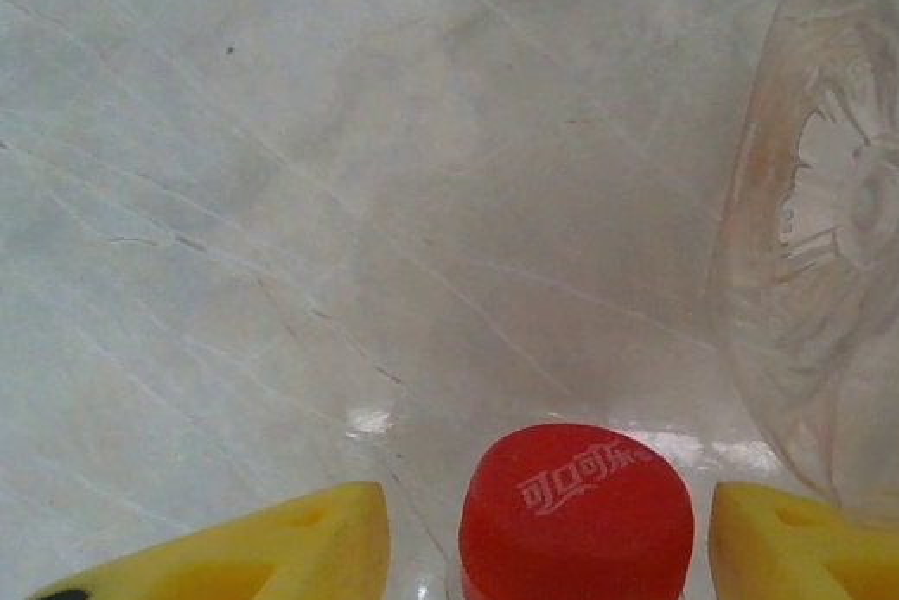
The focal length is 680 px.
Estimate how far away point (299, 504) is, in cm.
8.2
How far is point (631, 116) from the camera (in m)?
0.105
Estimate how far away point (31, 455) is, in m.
0.123
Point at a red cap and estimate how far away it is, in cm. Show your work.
Pixel: (578, 526)
Endpoints: (462, 522), (685, 572)
Apparent size = sqrt((685 - 462)**2 + (572 - 522)**2) = 229 px
Actual size ~ 2.8 cm
Depth = focal length * actual size / apparent size = 680 * 2.8 / 229 = 8.3 cm
